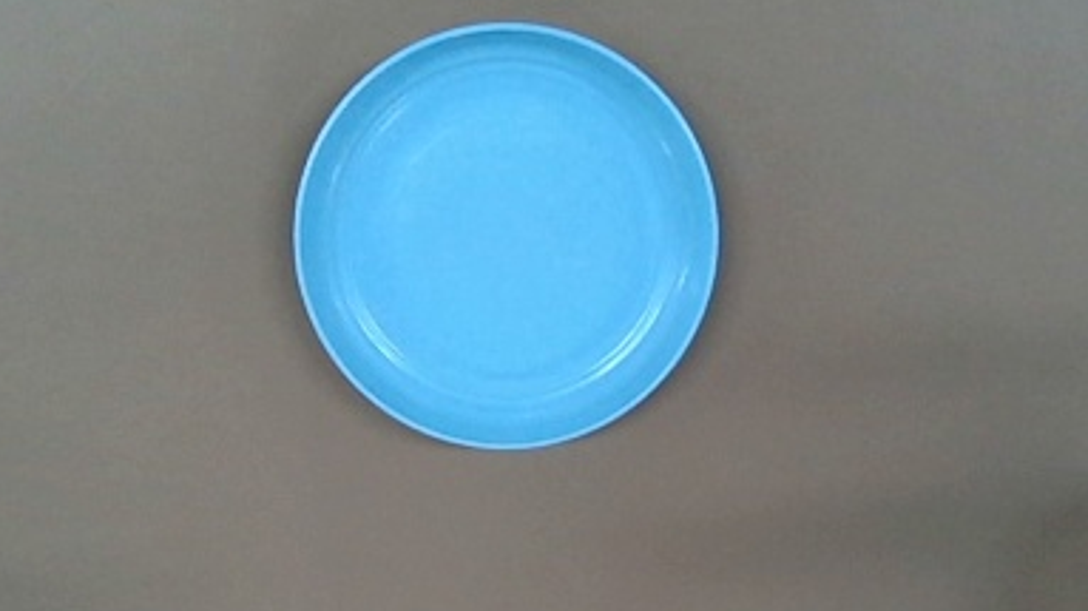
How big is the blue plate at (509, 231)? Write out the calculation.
True size ~ 19.9 cm
Edge pixels: (507, 24), (507, 447)
Size in pixels = 447 - 24 = 423 px
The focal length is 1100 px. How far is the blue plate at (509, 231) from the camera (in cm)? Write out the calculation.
Depth = focal length * true size / size in pixels = 1100 * 19.9 / 423 = 51.7 cm
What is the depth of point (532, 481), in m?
0.571
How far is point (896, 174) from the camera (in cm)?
52.6
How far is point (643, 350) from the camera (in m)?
0.541
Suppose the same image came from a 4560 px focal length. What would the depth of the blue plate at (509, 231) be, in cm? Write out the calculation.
Depth = focal length * true size / size in pixels = 4560 * 19.9 / 423 = 214.5 cm
